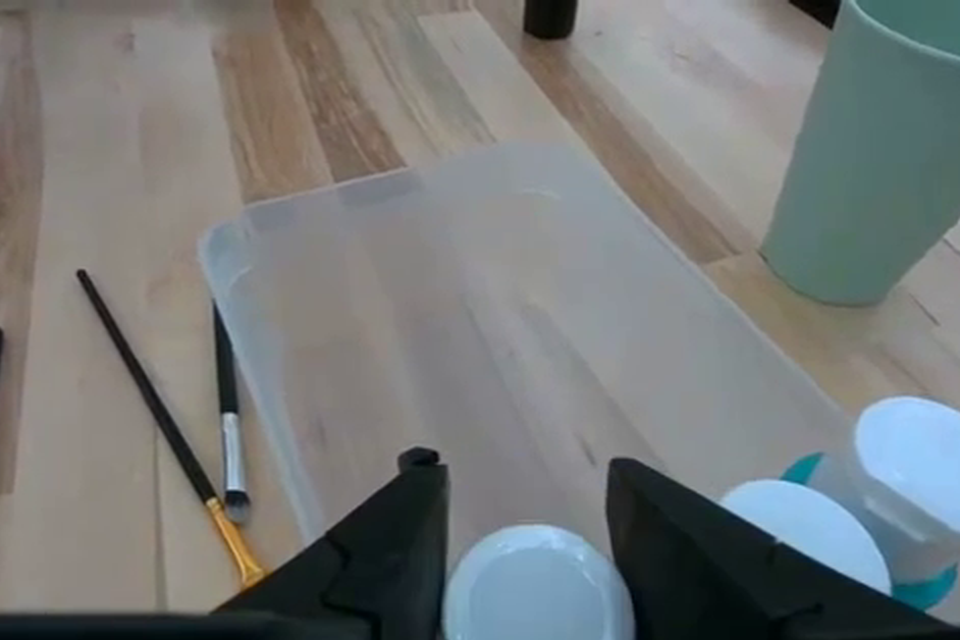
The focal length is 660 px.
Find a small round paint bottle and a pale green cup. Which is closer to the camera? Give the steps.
Small round paint bottle: pixel (530, 612), depth ≈ 8.9 cm
Pale green cup: pixel (918, 143), depth ≈ 21.2 cm
Compare the depths: 8.9 < 21.2
Answer: small round paint bottle
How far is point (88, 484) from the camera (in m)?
0.21
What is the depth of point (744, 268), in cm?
28.8
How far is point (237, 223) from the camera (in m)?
0.29
